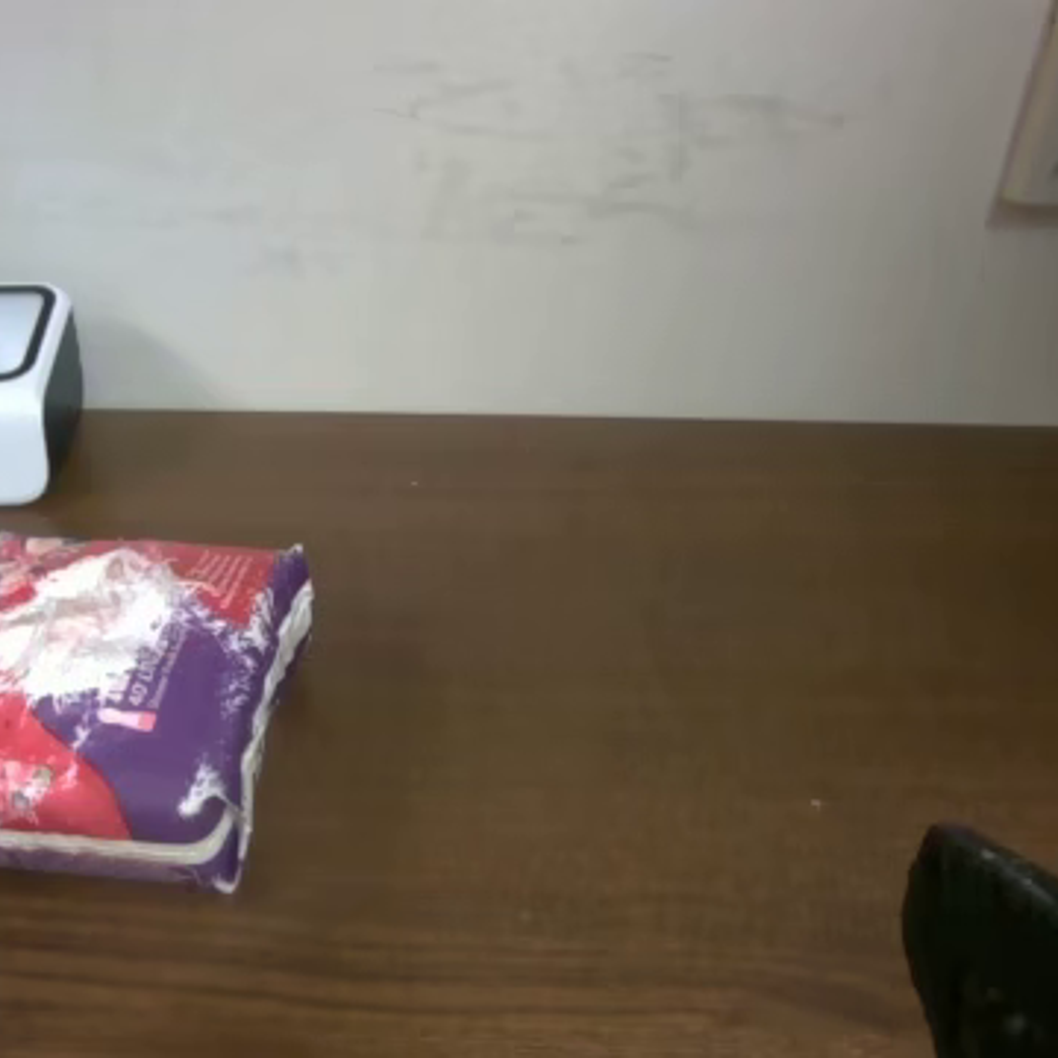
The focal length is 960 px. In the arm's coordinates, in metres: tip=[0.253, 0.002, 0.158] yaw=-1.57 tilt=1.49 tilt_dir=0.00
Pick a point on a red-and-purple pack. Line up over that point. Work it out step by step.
Red-and-purple pack: pixel (51, 733)
Spot straight below the gripper: below the picture
Error right in the picture ≈ -0.105 m
Error up in the picture ≈ 0.143 m
Picture right, in the arm's axes = (cos(yaw), sin(yaw)) = (cos(-1.57), sin(-1.57)) = (0.001, -1.000)
Picture up, in the arm's axes = (-sin(yaw), cos(yaw)) = (1.000, 0.001)
Move = error right × picture right + error up × picture up = -0.105 × (0.001, -1.000) + 0.143 × (1.000, 0.001) = (0.143, 0.105) m
Target = tip + move = (0.253, 0.002) + (0.143, 0.105) = (0.396, 0.107) m
Length of the move = √(0.143² + 0.105²) = 0.177 m
Lined up before moving (within 0.02 m)? 0.177 ≥ 0.02, so no
